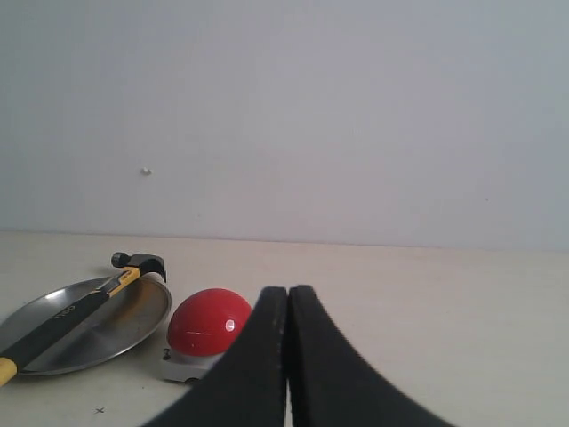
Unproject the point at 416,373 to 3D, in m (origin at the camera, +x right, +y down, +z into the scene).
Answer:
(0.127, 0.169, 0.422)

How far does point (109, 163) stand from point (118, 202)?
0.074 metres

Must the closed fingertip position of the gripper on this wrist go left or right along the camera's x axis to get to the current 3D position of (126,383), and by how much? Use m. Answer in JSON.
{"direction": "left", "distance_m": 0.156}

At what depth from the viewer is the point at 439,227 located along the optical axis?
66.5 cm

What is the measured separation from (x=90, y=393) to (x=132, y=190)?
1.370ft

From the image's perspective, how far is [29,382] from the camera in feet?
1.468

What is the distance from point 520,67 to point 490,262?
26.5 centimetres

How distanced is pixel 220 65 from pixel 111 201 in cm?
33.3

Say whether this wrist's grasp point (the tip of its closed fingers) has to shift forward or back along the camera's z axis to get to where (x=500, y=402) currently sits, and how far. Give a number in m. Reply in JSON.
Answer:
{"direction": "forward", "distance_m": 0.261}

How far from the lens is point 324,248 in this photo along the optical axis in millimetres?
702

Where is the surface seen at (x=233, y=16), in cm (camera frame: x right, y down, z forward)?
(-7.1, -25.7, 63.0)

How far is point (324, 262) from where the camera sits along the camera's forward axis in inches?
25.76

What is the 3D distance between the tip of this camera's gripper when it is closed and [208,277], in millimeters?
533

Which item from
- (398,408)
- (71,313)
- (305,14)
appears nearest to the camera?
(398,408)

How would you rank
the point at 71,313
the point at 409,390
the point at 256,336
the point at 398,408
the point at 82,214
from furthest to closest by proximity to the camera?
1. the point at 82,214
2. the point at 71,313
3. the point at 409,390
4. the point at 256,336
5. the point at 398,408

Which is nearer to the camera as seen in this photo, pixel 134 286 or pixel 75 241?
pixel 134 286

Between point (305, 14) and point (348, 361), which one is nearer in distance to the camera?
point (348, 361)

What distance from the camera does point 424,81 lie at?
59.8 centimetres

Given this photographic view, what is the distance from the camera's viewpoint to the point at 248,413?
6.3 cm

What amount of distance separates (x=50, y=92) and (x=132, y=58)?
175 millimetres

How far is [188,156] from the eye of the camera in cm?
73.1

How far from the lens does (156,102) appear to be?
0.710m

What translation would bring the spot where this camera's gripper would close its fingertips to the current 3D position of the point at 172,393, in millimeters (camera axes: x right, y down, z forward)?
(-106, 153, 298)

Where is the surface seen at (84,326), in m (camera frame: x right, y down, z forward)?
(-0.240, 0.158, 0.535)

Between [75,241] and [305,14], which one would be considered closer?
[305,14]

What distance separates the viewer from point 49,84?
0.749 metres

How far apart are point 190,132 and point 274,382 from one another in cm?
67.2
